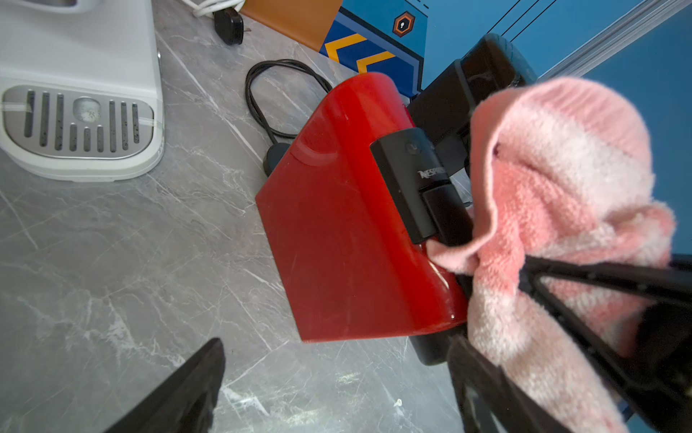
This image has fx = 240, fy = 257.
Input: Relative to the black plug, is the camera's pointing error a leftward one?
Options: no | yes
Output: no
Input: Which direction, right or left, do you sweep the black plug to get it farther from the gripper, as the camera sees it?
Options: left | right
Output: left
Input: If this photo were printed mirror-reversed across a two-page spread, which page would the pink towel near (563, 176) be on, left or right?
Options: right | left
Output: left
